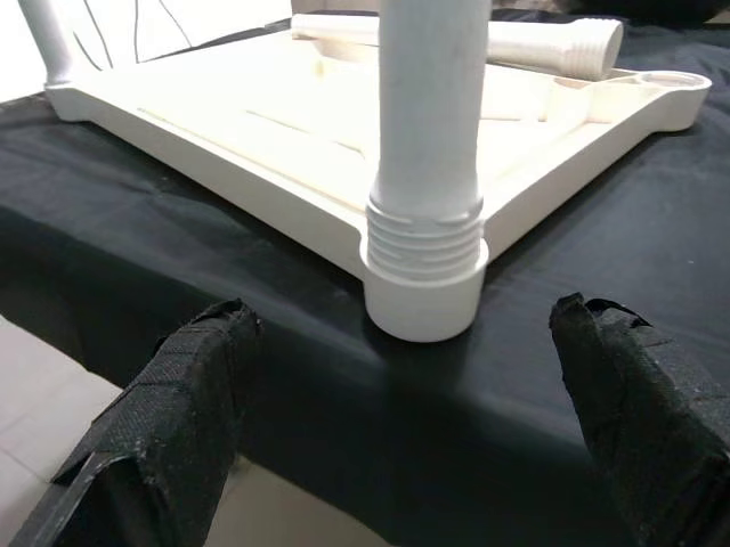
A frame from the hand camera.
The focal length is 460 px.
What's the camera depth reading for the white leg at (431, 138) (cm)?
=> 14.4 cm.
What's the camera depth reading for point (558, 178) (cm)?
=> 23.7 cm.
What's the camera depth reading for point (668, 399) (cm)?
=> 6.6 cm.
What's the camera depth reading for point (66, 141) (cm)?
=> 39.4 cm.
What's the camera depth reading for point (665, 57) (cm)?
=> 49.5 cm.
